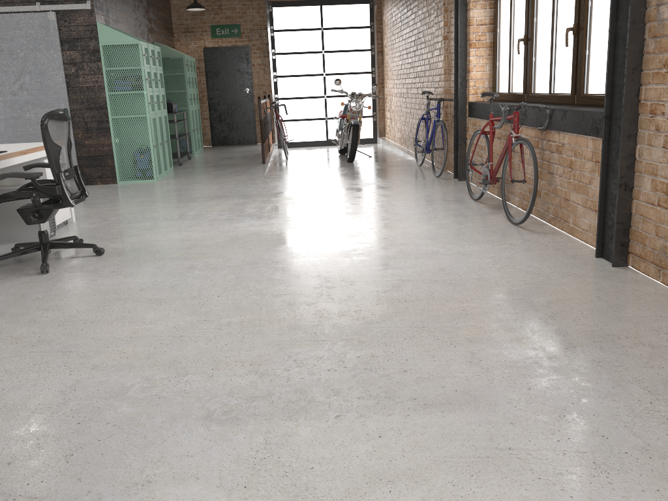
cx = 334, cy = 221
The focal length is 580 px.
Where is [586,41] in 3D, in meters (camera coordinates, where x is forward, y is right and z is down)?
(4.39, 1.92, -1.37)

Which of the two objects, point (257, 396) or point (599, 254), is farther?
point (599, 254)

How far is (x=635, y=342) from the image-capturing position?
8.28 feet

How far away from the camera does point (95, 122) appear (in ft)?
25.1

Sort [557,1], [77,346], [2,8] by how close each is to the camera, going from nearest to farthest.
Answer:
[77,346], [557,1], [2,8]

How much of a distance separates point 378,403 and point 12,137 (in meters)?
7.24

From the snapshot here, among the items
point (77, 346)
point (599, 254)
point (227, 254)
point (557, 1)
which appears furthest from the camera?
point (557, 1)

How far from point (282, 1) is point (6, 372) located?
36.3ft

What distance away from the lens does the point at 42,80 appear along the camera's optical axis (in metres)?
7.46

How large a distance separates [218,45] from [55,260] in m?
9.05

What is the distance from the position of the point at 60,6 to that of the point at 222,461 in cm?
715

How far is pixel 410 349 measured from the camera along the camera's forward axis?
8.36 feet

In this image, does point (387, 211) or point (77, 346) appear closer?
point (77, 346)

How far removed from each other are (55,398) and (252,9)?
36.8 ft

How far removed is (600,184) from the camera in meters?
3.61

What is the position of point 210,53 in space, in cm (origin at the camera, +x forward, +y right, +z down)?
(1230, -263, -356)

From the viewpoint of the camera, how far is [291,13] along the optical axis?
1228 centimetres

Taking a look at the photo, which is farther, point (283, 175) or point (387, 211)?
point (283, 175)

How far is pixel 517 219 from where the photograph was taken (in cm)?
458

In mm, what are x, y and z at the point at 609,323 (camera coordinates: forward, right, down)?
(2723, 1299, 484)

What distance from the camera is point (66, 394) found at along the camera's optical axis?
2.30 meters

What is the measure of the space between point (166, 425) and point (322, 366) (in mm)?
676

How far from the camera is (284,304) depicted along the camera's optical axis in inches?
124
